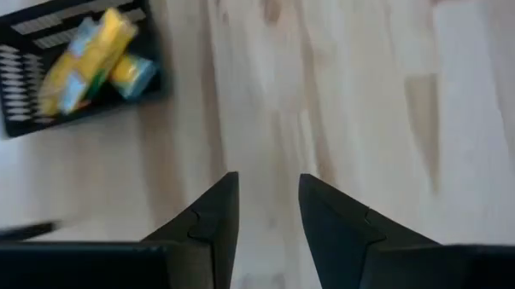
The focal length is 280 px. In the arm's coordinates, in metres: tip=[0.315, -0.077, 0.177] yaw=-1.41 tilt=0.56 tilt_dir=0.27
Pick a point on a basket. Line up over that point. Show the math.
Basket: at (30, 34)
Going straight down, the gripper lands at: (266, 195)
Offset right in the image ≈ -0.227 m
Offset up in the image ≈ 0.153 m
Image right, in the arm's axes = (cos(yaw), sin(yaw)) = (cos(-1.41), sin(-1.41)) = (0.160, -0.987)
Image up, in the arm's axes = (-sin(yaw), cos(yaw)) = (0.987, 0.160)
Move = offset right × image right + offset up × image up = -0.227 × (0.160, -0.987) + 0.153 × (0.987, 0.160) = (0.115, 0.249) m
Target = tip + move = (0.315, -0.077) + (0.115, 0.249) = (0.430, 0.172) m
Distance to move = √(0.115² + 0.249²) = 0.274 m
Lined up to begin with (within 0.02 m)? 0.274 ≥ 0.02, so no
